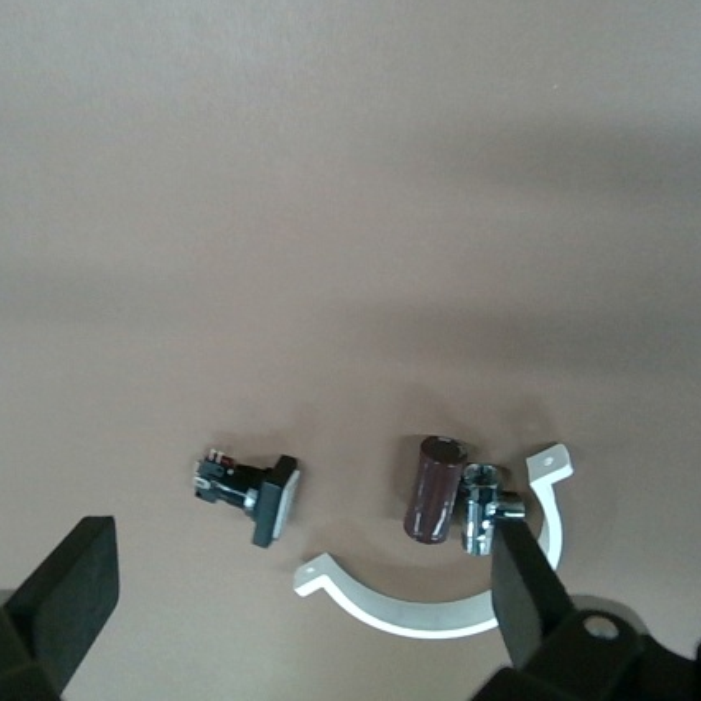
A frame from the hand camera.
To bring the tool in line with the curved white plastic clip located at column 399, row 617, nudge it right.
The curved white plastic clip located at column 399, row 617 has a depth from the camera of 17 inches.
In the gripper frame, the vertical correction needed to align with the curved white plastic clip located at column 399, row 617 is 7 inches down.
